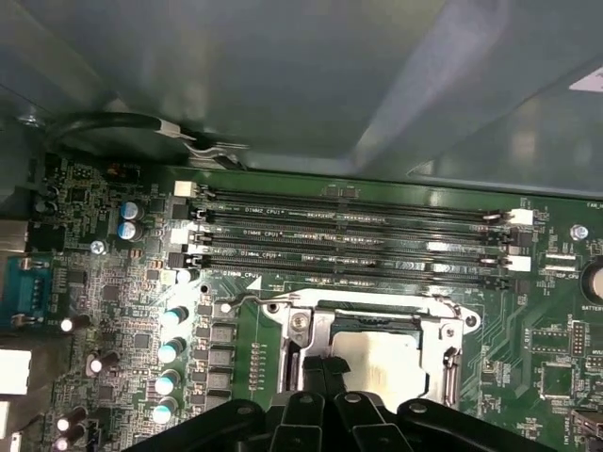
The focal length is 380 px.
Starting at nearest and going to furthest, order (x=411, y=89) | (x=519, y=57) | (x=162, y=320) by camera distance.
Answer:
1. (x=519, y=57)
2. (x=411, y=89)
3. (x=162, y=320)

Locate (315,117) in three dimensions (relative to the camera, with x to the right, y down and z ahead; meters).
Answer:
(0.005, -0.035, 0.116)

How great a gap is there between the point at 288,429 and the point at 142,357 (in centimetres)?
10.4

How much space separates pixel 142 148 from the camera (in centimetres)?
15.3

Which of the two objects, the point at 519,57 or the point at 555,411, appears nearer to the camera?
the point at 519,57

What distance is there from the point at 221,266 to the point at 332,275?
2.01 inches

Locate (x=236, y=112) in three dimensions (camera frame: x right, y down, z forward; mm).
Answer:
(-20, -37, 119)

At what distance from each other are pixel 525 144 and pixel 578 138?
0.045ft

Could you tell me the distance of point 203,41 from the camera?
3.12 inches

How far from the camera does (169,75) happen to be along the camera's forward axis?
0.316 feet

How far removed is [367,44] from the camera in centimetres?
7.5

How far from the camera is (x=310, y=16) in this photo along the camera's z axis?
0.224 ft

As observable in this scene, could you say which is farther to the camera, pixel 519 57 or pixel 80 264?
pixel 80 264

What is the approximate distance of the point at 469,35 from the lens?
6.5 cm

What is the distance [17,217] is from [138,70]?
0.098m

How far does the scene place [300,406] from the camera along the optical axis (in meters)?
0.107

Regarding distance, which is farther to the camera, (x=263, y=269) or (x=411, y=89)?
(x=263, y=269)

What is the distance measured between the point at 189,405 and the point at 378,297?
0.100 meters

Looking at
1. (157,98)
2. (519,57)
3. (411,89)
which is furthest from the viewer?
(157,98)

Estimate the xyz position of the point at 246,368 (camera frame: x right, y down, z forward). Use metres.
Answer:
(-0.024, 0.064, 0.172)

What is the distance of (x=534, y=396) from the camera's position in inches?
6.96

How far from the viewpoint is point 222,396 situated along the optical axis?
0.548ft
